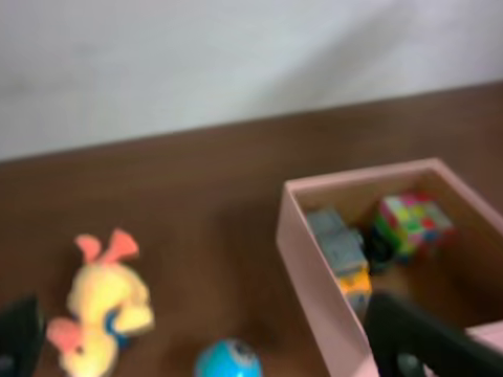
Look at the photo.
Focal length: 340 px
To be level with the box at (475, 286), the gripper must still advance 21.0 centimetres.
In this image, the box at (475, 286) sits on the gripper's right.
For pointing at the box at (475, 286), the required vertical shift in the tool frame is down.
